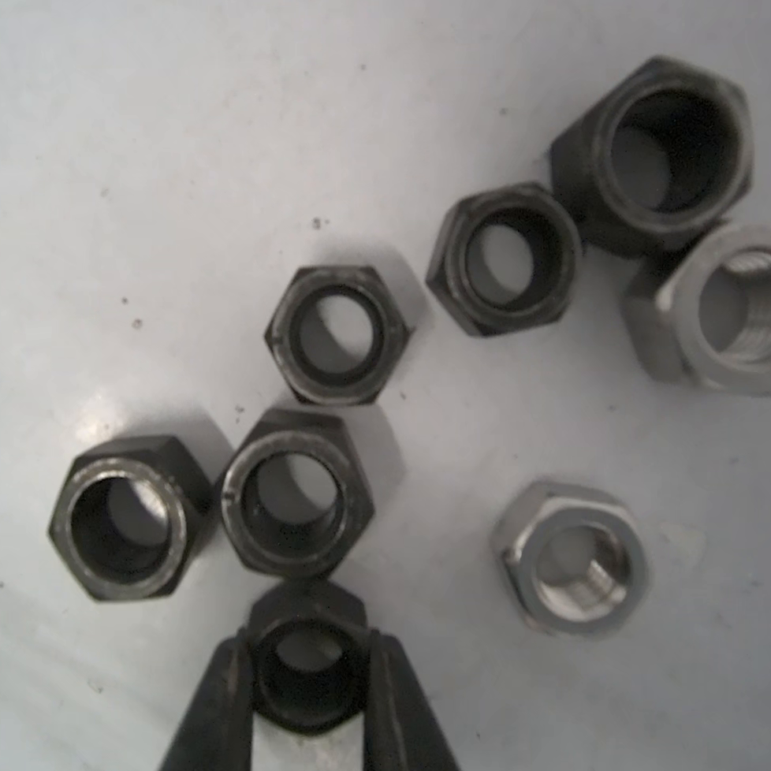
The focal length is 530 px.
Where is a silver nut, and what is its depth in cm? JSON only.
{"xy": [568, 547], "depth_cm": 9.2}
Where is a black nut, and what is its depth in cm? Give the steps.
Position in the image: (678, 106)
Edges: (604, 96), (713, 221)
Size in pixels = √((713 - 604)² + (221 - 96)²) = 166 px
True size ≈ 2.3 cm
Depth = focal length · true size / size in pixels = 530 · 2.3 / 166 = 7.3 cm
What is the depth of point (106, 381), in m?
0.094
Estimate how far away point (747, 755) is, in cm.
9.3
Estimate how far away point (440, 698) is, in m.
0.096
